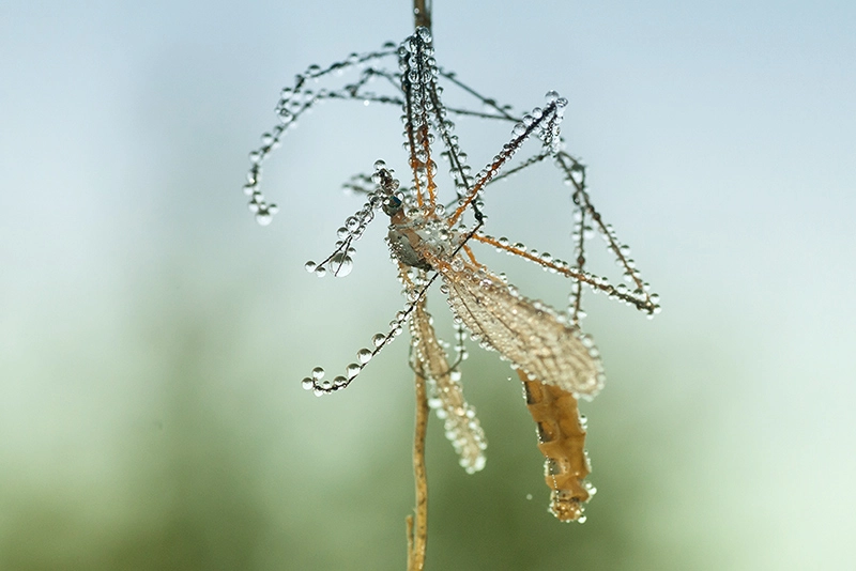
Query: how long the crane fly is?
(A) 45 mm
(B) 21 mm
(C) 98 mm
Result: (B) 21 mm
Query: In this picture, how far from the camera is the crane fly?
(A) 68 mm
(B) 19 mm
(C) 29 mm
(D) 44 mm
Result: (D) 44 mm
